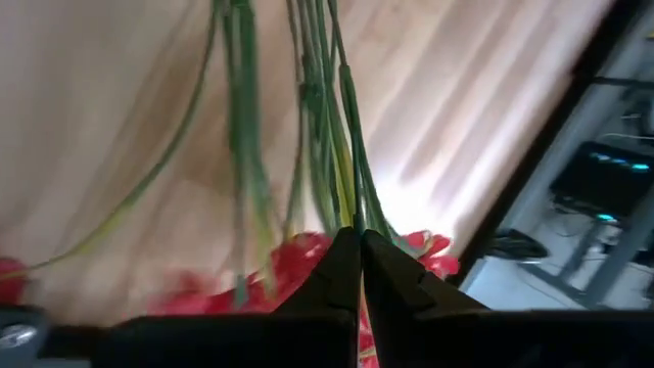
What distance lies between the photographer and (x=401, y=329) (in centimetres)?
6.4

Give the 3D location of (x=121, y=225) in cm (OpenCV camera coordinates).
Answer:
(-10.0, 1.9, 15.4)

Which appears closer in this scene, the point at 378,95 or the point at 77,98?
the point at 77,98

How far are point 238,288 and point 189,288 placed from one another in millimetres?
28

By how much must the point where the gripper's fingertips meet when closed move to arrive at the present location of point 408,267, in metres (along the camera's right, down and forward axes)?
(0.007, 0.001, -0.033)

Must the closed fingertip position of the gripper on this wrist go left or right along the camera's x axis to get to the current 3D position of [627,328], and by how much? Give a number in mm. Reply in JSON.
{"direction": "right", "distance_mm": 21}

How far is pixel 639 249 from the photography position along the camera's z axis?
2.085 metres

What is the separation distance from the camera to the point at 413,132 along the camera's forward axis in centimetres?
23.5

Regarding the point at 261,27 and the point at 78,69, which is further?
the point at 261,27

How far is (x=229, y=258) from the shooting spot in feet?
0.634

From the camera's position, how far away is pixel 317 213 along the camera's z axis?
0.212 meters

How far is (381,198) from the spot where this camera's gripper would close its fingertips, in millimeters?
137

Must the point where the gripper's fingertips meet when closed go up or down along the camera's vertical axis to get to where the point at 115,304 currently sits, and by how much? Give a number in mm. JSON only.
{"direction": "down", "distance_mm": 43}

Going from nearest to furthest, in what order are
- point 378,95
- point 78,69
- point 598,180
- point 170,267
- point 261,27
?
point 78,69 < point 261,27 < point 170,267 < point 378,95 < point 598,180

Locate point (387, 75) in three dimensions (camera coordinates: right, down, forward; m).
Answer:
(0.033, -0.067, 0.203)

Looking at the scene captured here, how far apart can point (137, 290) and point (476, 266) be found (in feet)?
0.975

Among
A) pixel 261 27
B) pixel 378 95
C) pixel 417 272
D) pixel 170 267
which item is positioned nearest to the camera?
pixel 417 272

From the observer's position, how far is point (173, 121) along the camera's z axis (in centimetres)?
14.9

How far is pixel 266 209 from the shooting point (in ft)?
0.636

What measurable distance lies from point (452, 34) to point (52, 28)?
20.9 cm

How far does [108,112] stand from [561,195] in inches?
111.88

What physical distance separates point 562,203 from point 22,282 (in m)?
2.853

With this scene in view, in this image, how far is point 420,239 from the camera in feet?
0.930

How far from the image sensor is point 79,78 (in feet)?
0.413

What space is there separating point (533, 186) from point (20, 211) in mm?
378

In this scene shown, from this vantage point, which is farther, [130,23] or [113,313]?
[113,313]

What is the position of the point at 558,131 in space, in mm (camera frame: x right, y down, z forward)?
(214, -50, 314)
